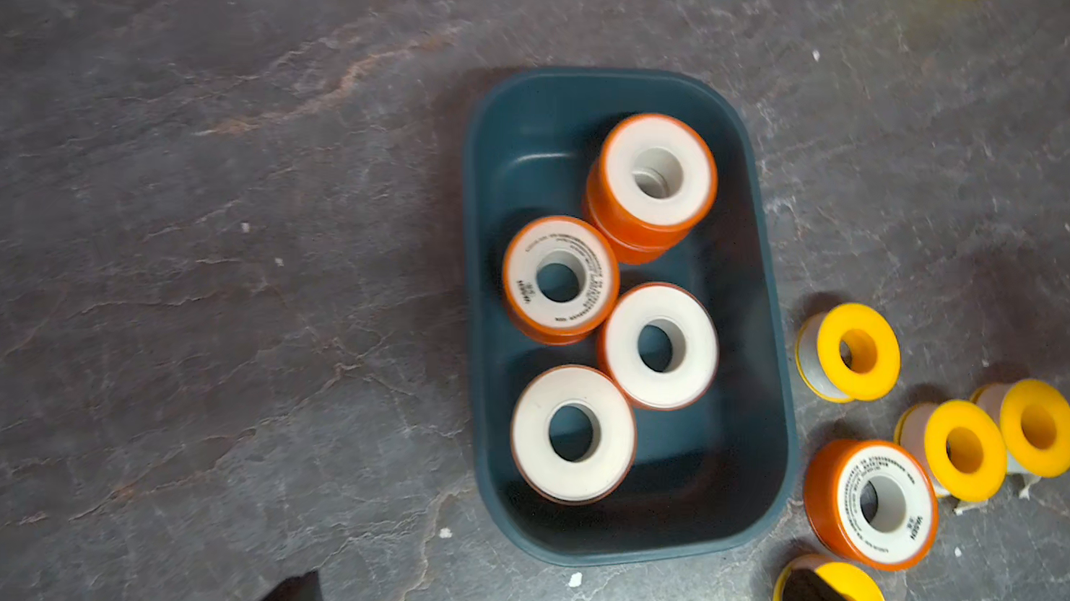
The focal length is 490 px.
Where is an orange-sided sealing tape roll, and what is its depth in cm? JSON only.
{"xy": [888, 542], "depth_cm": 28.9}
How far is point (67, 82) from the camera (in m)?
0.30
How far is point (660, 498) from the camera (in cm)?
29.3
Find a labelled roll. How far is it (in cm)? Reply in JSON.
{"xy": [575, 482], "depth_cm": 26.5}
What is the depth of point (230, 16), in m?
0.32
